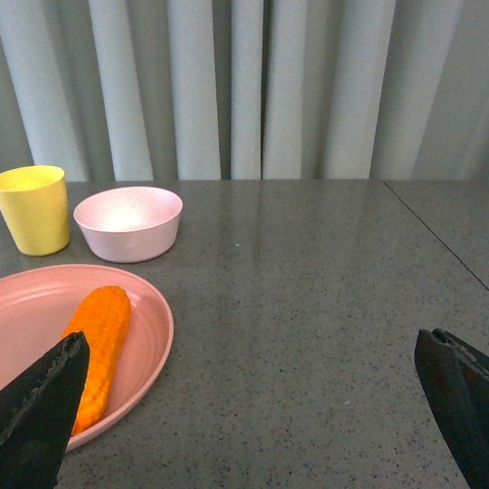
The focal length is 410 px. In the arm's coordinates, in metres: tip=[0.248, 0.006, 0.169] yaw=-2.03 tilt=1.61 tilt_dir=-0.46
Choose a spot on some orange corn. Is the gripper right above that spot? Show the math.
Orange corn: at (103, 313)
Going straight down, the gripper lands: below the image
Gap right in the image ≈ -0.091 m
Gap up in the image ≈ 0.170 m
Image right, in the arm's axes = (cos(yaw), sin(yaw)) = (cos(-2.03), sin(-2.03)) = (-0.443, -0.896)
Image up, in the arm's axes = (-sin(yaw), cos(yaw)) = (0.896, -0.443)
Move = gap right × image right + gap up × image up = -0.091 × (-0.443, -0.896) + 0.170 × (0.896, -0.443) = (0.193, 0.006) m
Target = tip + move = (0.248, 0.006) + (0.193, 0.006) = (0.441, 0.012) m
Length of the move = √(0.193² + 0.006²) = 0.193 m
Lined up (within 0.02 m)? 0.193 ≥ 0.02, so no
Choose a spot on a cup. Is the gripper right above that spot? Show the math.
Cup: at (29, 193)
Going straight down, the gripper lands: below the image
Gap right in the image ≈ -0.189 m
Gap up in the image ≈ 0.304 m
Image right, in the arm's axes = (cos(yaw), sin(yaw)) = (cos(-2.03), sin(-2.03)) = (-0.443, -0.896)
Image up, in the arm's axes = (-sin(yaw), cos(yaw)) = (0.896, -0.443)
Move = gap right × image right + gap up × image up = -0.189 × (-0.443, -0.896) + 0.304 × (0.896, -0.443) = (0.356, 0.035) m
Target = tip + move = (0.248, 0.006) + (0.356, 0.035) = (0.604, 0.041) m
Length of the move = √(0.356² + 0.035²) = 0.358 m
Lined up (within 0.02 m)? 0.358 ≥ 0.02, so no
